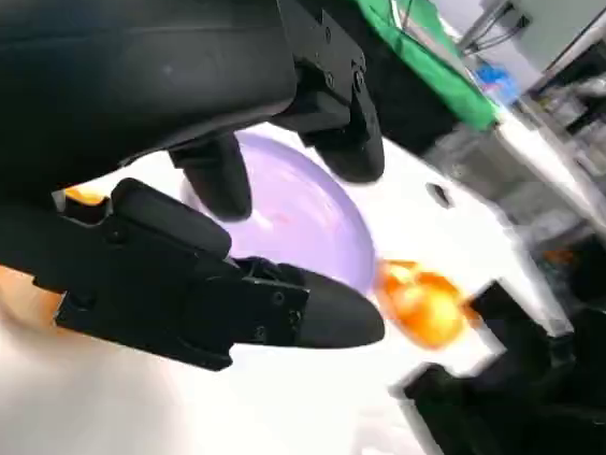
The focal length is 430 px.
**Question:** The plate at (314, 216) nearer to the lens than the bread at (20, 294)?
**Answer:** no

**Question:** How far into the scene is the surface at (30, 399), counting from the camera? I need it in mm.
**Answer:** 194

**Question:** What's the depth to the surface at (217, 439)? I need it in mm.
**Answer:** 236

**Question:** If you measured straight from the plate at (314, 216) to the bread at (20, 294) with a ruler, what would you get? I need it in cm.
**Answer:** 26.5

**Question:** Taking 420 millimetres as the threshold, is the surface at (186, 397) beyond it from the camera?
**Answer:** no

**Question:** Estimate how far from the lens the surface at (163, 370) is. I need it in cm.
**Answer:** 24.2

